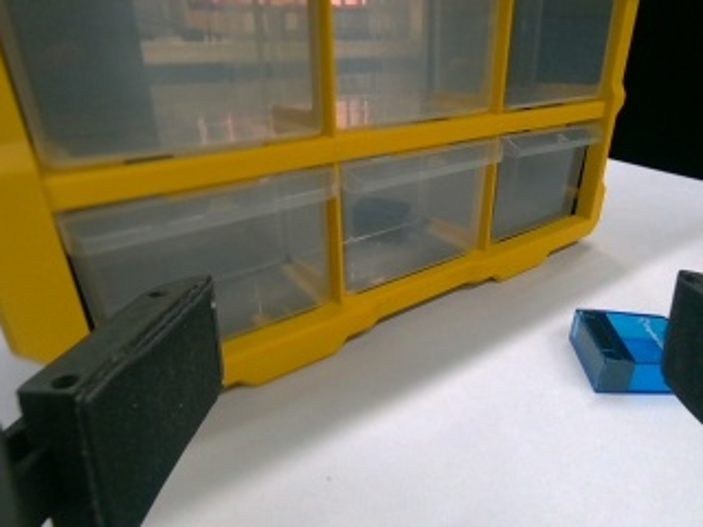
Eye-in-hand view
**What's the distance to pixel (x=306, y=137) from the camera position?
1. 34.2 centimeters
2. 22.8 centimeters**
2. 22.8 centimeters

**Depth reading at pixel (x=346, y=475)?
1. 7.7 centimeters
2. 12.5 centimeters
3. 20.2 centimeters**
3. 20.2 centimeters

**Say whether pixel (x=247, y=82) is located less than 46 centimeters from the camera that shot this.
1. No
2. Yes**
2. Yes

**I'm wondering how far pixel (x=550, y=58) is from pixel (x=346, y=475).
1. 18.8 centimeters
2. 28.3 centimeters**
2. 28.3 centimeters

**Quick one: how much further out is pixel (x=657, y=110) than pixel (x=550, y=58)?
1. 29.8 centimeters
2. 60.9 centimeters
3. 14.6 centimeters**
2. 60.9 centimeters

**Find the depth of pixel (x=352, y=497).
1. 70.3 centimeters
2. 36.7 centimeters
3. 10.0 centimeters
4. 19.2 centimeters**
4. 19.2 centimeters

**Between pixel (x=657, y=110) and pixel (x=352, y=497), how far is it?
1. 103.7 centimeters
2. 448.4 centimeters
3. 215.7 centimeters**
1. 103.7 centimeters

